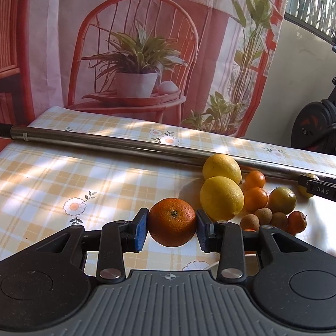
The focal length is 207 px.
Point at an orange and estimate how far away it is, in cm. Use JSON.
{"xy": [172, 222], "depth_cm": 13.0}
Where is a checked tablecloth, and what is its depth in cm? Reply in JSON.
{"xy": [37, 176], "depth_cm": 27.6}
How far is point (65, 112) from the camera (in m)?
0.465
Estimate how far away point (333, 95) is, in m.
0.922
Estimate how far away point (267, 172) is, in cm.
36.0
